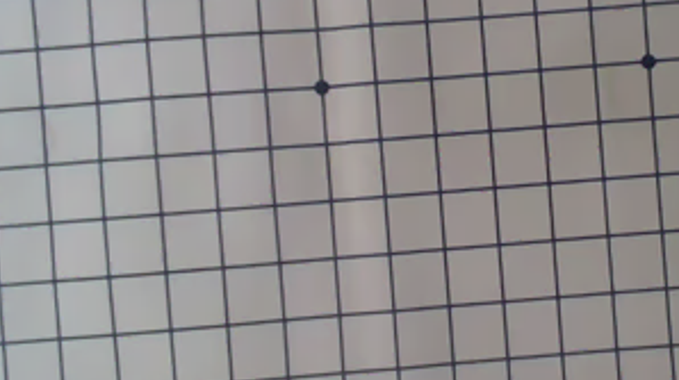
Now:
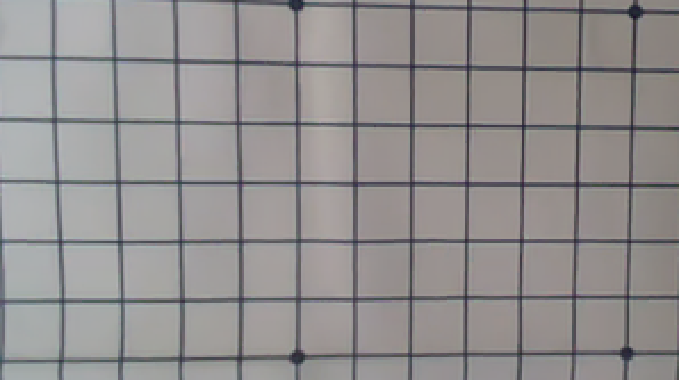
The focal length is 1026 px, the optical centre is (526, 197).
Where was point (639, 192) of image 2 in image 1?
[671, 237]
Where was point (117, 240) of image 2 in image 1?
[167, 328]
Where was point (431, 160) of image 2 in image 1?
[461, 224]
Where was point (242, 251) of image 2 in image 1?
[287, 329]
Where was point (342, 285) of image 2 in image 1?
[385, 355]
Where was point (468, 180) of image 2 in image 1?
[499, 241]
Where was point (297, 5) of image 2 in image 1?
[322, 89]
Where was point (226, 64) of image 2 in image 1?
[260, 151]
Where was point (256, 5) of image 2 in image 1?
[284, 93]
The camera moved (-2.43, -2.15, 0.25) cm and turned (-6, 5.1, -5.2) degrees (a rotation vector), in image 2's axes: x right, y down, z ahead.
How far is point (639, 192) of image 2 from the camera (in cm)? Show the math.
Same point in image 1: (671, 237)
Lens distortion: small
Corrected for the turn = (671, 237) rotated by (6, -5.1, 5.2) degrees = (580, 138)
Parallax in x = 580 − 639 = -59 px
Pixels from centre = 580 − 526 = 54 px
Depth = (focal length × move right − pixels from centre × move ahead) / parallax = (1026 × (-2.43) − 54 × 0.25) / (-59) = (-2493.18 − 13.5) / (-59) = -2506.68 / (-59) = 42.5 cm
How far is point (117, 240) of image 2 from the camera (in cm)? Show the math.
Same point in image 1: (167, 328)
Lens distortion: small
Corrected for the turn = (167, 328) rotated by (6, -5.1, 5.2) degrees = (58, 185)
Parallax in x = 58 − 117 = -59 px
Pixels from centre = 58 − 526 = -468 px
Depth = (focal length × move right − pixels from centre × move ahead) / parallax = (1026 × (-2.43) − (-468) × 0.25) / (-59) = (-2493.18 − (-117)) / (-59) = -2376.18 / (-59) = 40.3 cm
